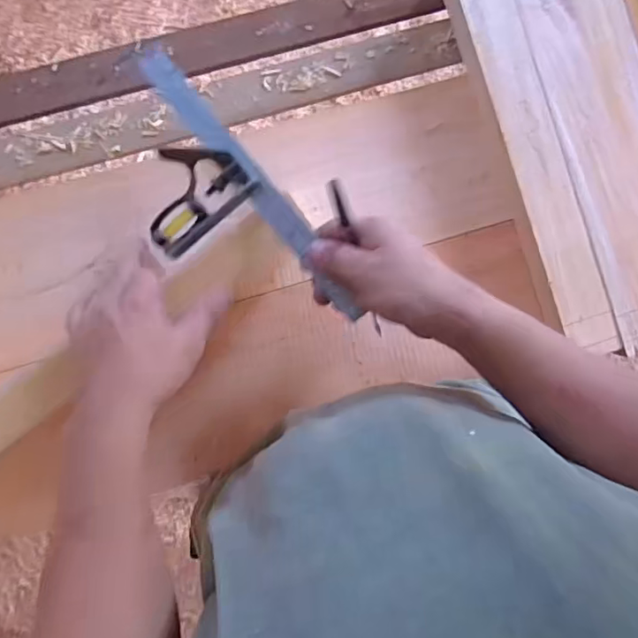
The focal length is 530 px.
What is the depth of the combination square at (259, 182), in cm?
44.6
